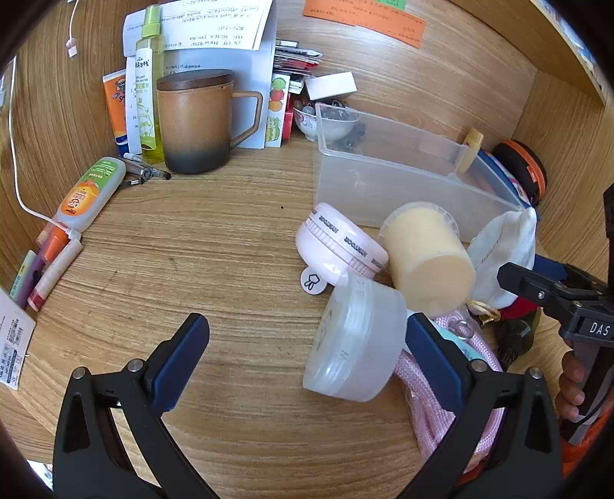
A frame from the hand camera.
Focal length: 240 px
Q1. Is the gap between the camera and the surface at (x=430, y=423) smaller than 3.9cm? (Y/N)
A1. N

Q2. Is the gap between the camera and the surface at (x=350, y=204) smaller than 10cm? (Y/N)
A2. N

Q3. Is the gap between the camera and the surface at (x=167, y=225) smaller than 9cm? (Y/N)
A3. N

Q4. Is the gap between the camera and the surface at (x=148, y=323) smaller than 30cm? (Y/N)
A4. Y

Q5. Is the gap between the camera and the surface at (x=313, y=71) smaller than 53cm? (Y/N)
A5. Y

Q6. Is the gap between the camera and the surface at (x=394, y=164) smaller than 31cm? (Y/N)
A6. Y

